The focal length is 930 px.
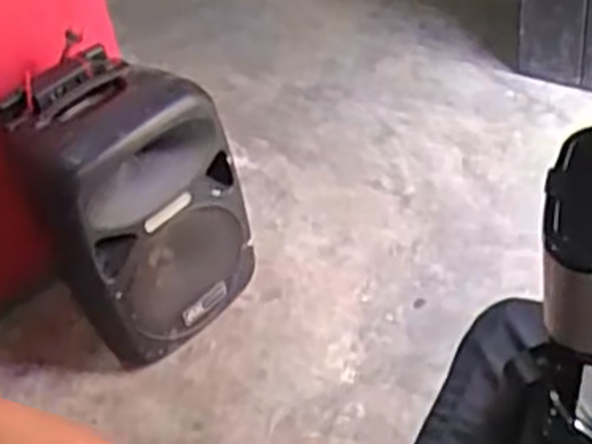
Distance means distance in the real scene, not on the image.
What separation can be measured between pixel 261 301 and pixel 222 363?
138mm

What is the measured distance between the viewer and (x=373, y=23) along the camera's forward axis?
81.55 inches

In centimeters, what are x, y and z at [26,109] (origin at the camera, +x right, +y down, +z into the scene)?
(-38.5, -16.2, 138.4)

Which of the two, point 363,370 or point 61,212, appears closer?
point 61,212

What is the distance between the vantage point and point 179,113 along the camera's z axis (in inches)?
54.69

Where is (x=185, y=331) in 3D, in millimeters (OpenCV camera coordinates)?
(-187, 188, 1612)

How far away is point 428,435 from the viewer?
29.31 inches

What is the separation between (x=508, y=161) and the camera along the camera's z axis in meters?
1.866

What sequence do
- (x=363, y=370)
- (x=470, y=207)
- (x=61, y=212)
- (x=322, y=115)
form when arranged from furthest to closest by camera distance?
(x=322, y=115) > (x=470, y=207) > (x=363, y=370) > (x=61, y=212)

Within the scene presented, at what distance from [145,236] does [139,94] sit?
220 mm

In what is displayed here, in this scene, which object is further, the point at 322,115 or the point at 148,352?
the point at 322,115

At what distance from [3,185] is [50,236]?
10.9cm

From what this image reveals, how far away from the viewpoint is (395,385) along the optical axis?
153.6 centimetres

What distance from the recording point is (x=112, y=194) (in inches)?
53.39

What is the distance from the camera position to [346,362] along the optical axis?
1.585 meters

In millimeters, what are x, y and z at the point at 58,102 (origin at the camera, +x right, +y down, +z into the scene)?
(-346, -175, 1405)

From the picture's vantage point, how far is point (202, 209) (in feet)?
5.104

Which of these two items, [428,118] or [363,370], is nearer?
[363,370]

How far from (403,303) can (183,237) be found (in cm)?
40.8

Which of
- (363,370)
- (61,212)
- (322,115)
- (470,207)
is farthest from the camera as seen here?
(322,115)

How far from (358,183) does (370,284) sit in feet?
0.864

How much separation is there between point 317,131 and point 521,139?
430 mm

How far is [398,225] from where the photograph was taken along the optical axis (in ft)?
5.800
